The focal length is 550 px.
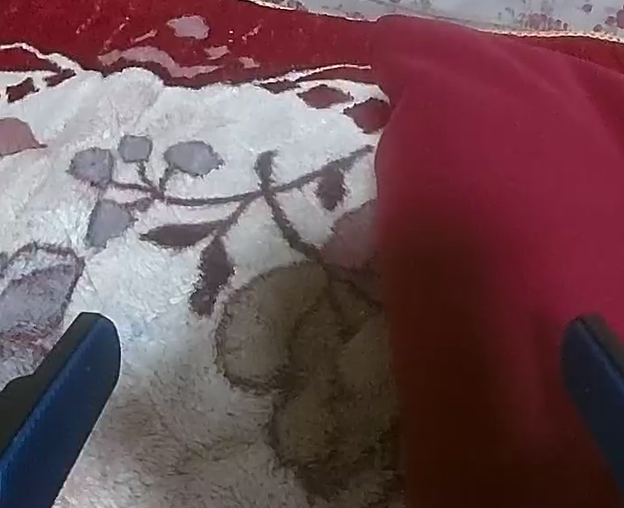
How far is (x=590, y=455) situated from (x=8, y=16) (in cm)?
43.5

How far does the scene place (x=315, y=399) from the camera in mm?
188

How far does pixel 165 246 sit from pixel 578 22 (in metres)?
0.368

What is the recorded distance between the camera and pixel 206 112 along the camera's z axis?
286mm

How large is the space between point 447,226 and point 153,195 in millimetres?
146

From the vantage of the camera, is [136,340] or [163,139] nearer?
[136,340]

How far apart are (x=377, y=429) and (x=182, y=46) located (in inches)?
10.14

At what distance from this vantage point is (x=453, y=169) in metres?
0.158

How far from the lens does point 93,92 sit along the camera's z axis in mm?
289

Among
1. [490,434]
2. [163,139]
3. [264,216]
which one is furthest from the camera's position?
[163,139]

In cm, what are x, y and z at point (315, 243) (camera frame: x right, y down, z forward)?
(0.1, -0.4, 23.0)

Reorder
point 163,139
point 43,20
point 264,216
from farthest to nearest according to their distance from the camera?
point 43,20 → point 163,139 → point 264,216

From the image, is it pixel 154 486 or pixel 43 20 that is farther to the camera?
pixel 43 20

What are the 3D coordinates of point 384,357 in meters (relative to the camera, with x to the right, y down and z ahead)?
(0.026, 0.039, 0.199)

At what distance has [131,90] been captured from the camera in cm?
27.8

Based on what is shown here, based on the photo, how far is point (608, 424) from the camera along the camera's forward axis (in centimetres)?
8.8

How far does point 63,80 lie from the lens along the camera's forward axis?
313mm

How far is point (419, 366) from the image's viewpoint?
141 millimetres

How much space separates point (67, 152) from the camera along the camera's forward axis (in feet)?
0.803

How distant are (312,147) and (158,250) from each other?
0.094 metres

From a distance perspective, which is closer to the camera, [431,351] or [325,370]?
[431,351]

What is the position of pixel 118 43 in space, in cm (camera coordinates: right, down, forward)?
(-13.3, -13.8, 33.4)

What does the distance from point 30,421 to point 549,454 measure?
0.109m
